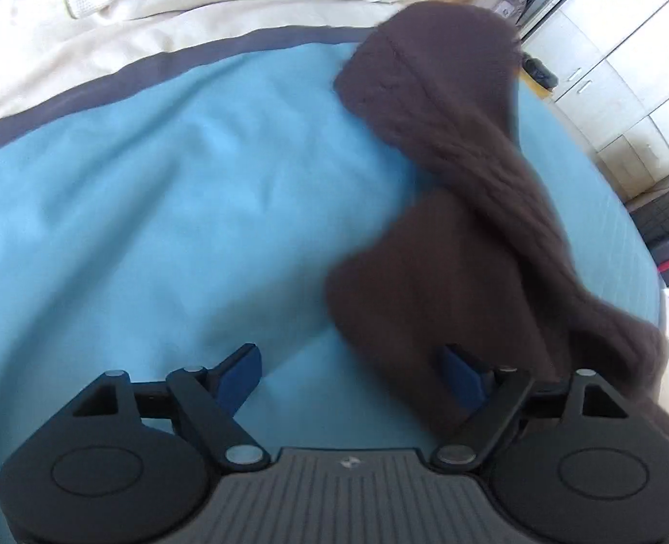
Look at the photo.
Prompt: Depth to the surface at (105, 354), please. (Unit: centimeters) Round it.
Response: 15 centimeters

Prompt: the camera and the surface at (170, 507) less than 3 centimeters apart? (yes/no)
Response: no

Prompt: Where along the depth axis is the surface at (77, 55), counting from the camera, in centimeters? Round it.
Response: 18 centimeters

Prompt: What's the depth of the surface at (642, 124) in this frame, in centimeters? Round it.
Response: 129 centimeters

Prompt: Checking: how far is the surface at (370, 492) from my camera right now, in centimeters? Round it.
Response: 5 centimeters

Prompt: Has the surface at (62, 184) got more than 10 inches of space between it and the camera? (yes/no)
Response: no

